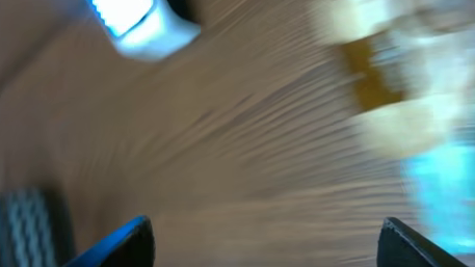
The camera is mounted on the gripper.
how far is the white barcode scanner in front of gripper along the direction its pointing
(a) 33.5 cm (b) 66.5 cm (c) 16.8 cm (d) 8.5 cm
(a) 33.5 cm
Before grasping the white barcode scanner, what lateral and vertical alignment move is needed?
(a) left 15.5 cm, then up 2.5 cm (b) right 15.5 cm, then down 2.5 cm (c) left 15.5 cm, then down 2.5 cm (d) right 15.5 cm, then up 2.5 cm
(a) left 15.5 cm, then up 2.5 cm
